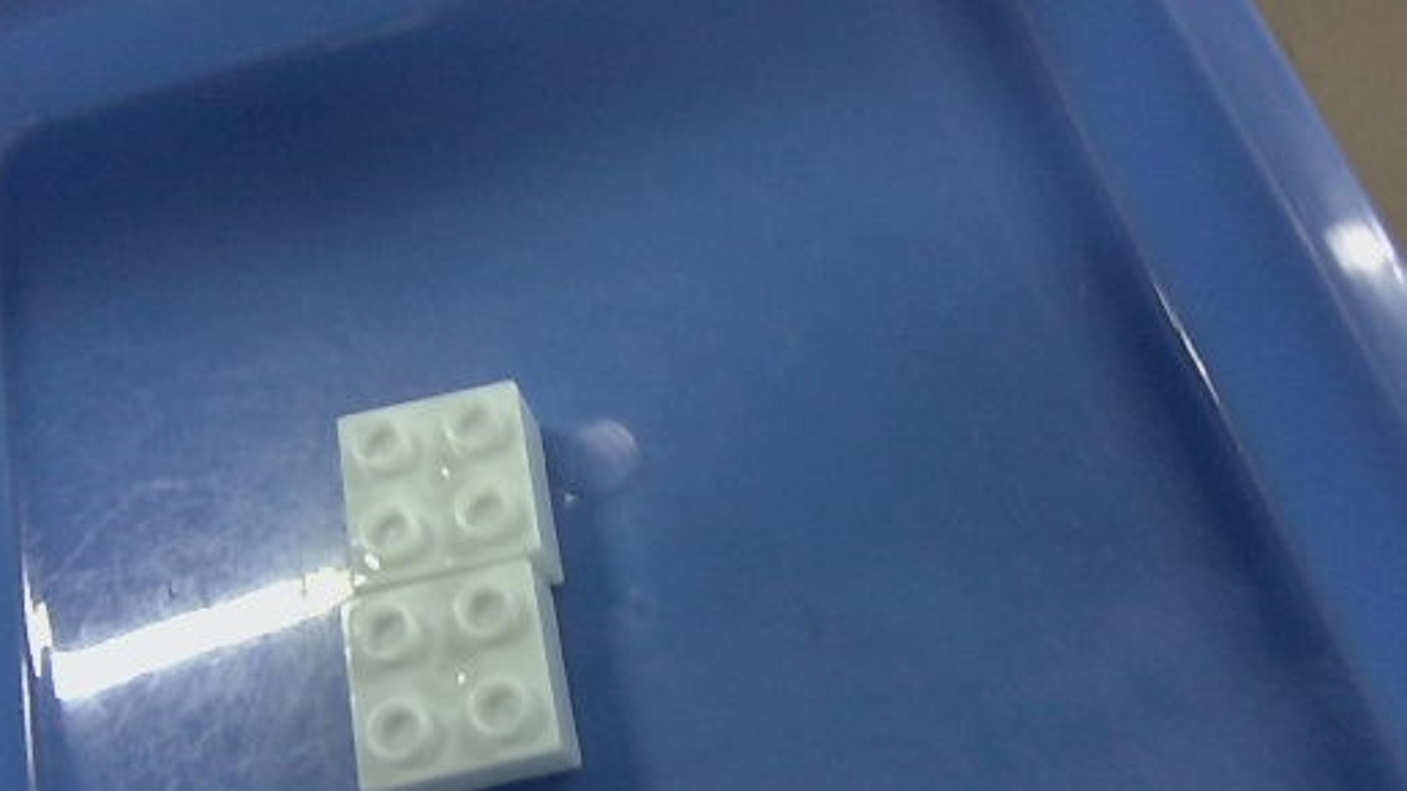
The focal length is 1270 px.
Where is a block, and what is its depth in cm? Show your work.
Position in the image: (451, 655)
Opposite edges: (434, 578), (474, 790)
Span in pixels = sqrt((474 - 434)^2 + (790 - 578)^2) = 216 px
True span: about 3.5 cm
Depth = focal length * true span / span in pixels = 1270 * 3.5 / 216 = 20.6 cm
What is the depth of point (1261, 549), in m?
0.214
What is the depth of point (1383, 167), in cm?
24.1
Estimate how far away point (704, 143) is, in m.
0.258
